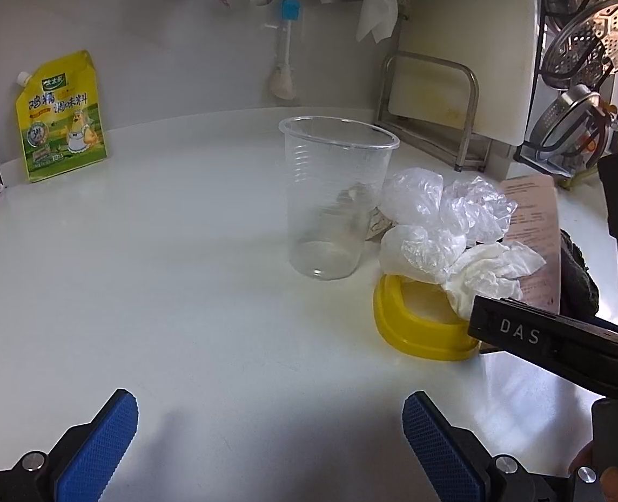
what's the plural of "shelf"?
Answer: shelves
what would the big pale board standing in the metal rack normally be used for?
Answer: cutting food on
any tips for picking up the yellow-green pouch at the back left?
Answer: Grip it gently around the middle and keep it upright so the contents don't spill.
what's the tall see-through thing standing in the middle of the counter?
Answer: a clear plastic cup
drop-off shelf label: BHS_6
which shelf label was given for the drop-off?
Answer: BHS_6
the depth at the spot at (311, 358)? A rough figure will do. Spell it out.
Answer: seventeen centimetres
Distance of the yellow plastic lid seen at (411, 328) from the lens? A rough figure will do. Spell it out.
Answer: seventeen centimetres
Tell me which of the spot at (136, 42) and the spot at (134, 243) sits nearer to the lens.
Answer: the spot at (134, 243)
